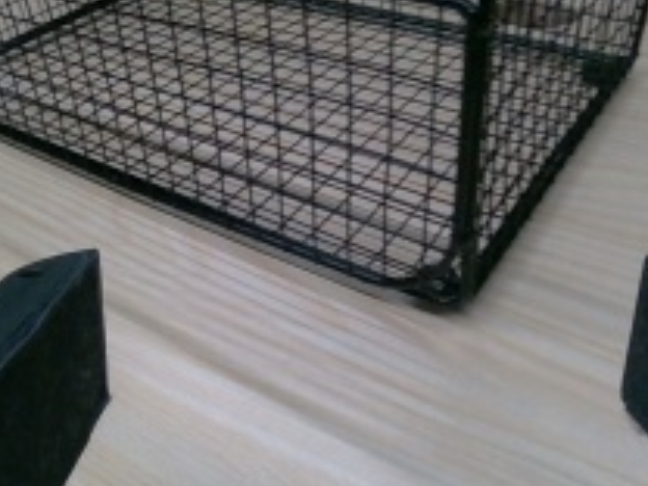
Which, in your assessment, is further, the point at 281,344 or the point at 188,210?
the point at 188,210

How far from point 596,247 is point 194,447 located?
158 millimetres

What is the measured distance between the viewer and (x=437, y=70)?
14.28 inches

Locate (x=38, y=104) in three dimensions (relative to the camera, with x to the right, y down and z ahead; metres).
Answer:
(-0.148, -0.072, 0.345)

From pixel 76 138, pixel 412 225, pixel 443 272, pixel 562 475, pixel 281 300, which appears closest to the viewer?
pixel 562 475

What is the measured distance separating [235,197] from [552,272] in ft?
0.411

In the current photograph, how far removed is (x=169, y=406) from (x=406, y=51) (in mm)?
251

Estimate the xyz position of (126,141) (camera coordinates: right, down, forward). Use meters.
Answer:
(-0.093, -0.048, 0.314)

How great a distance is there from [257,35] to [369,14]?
0.072m

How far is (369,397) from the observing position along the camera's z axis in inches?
7.94

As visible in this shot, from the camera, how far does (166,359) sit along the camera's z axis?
0.702 feet

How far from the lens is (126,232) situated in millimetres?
264

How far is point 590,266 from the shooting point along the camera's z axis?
0.794 ft

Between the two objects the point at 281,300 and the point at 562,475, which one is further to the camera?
the point at 281,300

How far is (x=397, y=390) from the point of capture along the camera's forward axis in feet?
0.665

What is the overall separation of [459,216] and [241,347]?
81 millimetres

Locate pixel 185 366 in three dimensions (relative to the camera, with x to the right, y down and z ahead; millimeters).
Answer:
(-44, 39, 212)

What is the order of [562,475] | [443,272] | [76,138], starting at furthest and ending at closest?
1. [76,138]
2. [443,272]
3. [562,475]

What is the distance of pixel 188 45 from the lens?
15.53 inches

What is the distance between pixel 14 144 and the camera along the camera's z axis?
31.8cm

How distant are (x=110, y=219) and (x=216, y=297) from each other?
0.067m

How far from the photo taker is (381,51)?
1.239ft

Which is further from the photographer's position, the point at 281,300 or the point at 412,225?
the point at 412,225
